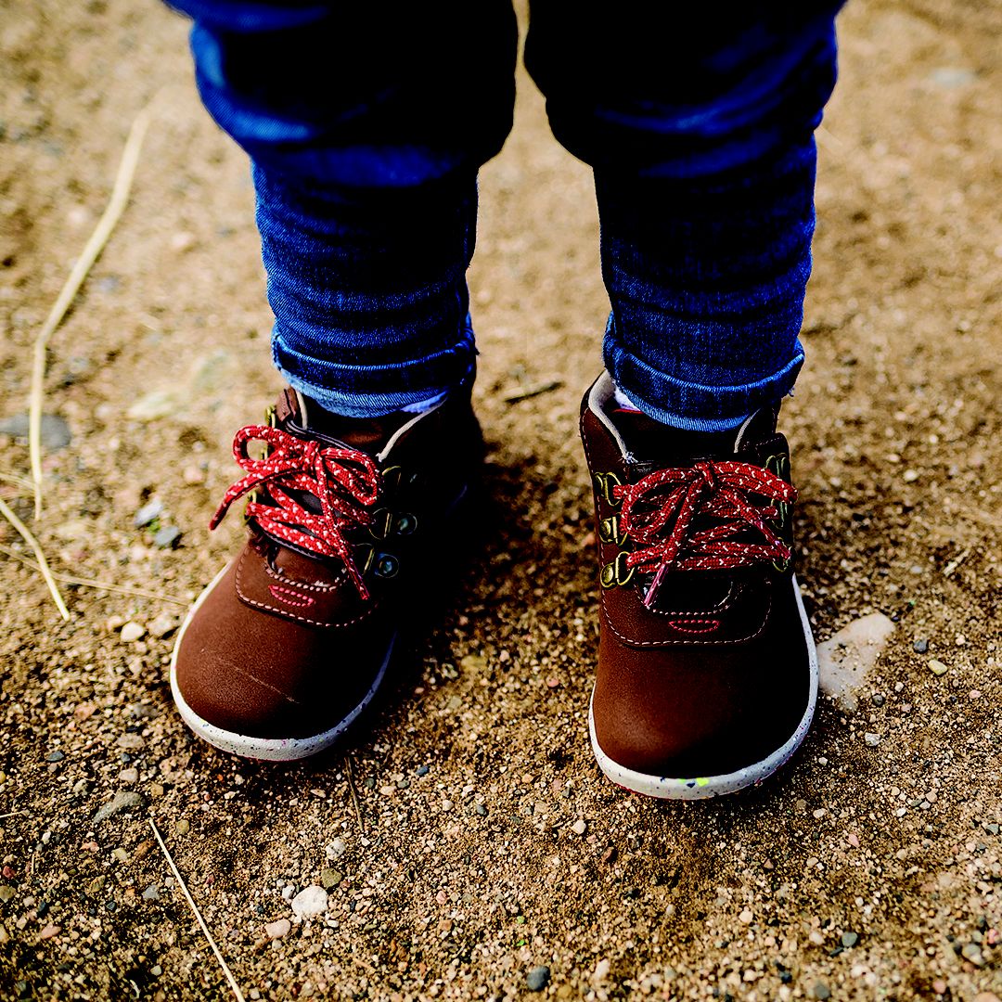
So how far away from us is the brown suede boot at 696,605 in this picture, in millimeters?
Roughly 422 mm.
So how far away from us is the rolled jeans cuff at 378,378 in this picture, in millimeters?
Roughly 414 mm.
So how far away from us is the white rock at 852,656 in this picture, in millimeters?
Roughly 458 mm.
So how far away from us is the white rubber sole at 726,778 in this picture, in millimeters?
Roughly 409 mm.
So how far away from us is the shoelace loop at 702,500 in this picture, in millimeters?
Roughly 422 mm.
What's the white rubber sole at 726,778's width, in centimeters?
It's about 6 cm across.
